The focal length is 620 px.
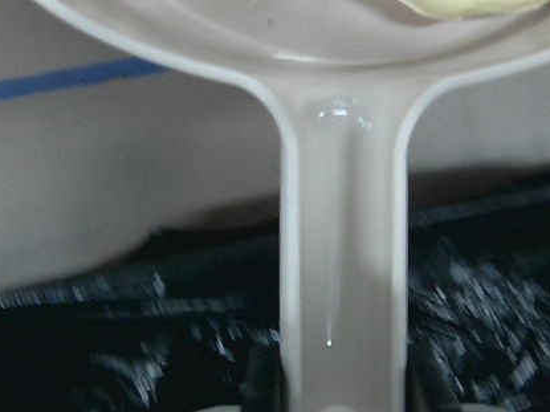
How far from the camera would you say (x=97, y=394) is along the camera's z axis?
276 mm

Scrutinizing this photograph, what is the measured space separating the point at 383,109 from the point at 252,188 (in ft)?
0.587

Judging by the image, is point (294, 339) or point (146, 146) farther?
point (146, 146)

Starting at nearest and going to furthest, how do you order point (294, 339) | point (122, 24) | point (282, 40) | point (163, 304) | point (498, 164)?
point (294, 339)
point (122, 24)
point (282, 40)
point (163, 304)
point (498, 164)

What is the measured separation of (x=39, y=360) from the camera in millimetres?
262

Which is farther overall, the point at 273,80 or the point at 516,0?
the point at 516,0

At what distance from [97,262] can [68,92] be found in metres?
0.091

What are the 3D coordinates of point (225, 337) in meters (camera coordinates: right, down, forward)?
(-0.023, 0.060, 0.284)

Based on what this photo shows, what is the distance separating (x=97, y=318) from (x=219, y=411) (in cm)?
16.8

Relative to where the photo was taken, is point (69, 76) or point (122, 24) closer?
point (122, 24)

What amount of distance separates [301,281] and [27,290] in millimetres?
148

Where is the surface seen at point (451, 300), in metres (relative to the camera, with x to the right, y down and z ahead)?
(0.086, 0.046, 0.298)

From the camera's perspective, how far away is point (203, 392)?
0.947 feet

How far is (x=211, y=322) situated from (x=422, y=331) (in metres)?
0.104

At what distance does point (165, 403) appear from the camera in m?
0.286

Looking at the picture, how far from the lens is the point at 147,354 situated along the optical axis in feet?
0.919

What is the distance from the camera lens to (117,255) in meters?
0.334

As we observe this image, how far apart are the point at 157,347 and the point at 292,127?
164 millimetres

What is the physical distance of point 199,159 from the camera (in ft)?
1.080

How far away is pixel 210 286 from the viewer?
10.80 inches

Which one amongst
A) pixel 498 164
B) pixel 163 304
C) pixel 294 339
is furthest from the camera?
pixel 498 164

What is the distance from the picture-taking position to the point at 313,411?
0.487ft

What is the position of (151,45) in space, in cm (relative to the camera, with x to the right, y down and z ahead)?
(-3.1, -4.1, 16.1)
